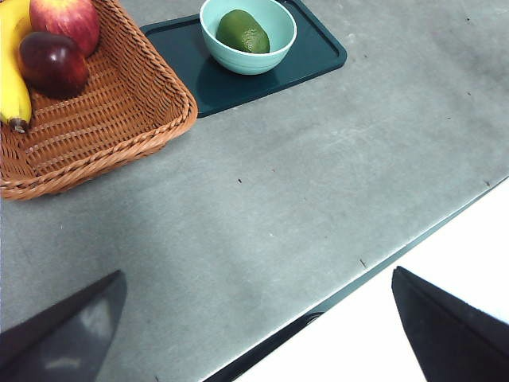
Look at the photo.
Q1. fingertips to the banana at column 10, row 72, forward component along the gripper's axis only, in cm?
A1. 27.2cm

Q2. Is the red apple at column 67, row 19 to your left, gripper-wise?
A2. yes

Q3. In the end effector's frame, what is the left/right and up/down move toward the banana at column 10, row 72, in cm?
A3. 24.9cm to the left, 5.6cm up

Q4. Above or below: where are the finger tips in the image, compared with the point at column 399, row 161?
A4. below

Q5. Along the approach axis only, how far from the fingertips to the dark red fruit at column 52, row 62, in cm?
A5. 27.2cm

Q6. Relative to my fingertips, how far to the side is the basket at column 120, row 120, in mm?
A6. 156mm to the left

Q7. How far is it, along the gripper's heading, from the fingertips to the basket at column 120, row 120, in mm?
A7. 298mm

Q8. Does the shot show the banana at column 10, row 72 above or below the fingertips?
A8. above

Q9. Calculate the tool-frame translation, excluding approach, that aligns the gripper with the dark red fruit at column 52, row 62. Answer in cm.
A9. 20.5cm to the left, 6.5cm up

